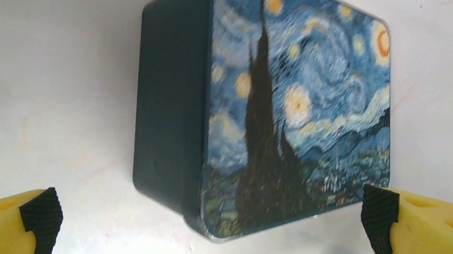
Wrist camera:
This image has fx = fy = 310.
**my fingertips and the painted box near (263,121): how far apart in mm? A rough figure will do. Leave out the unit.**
63

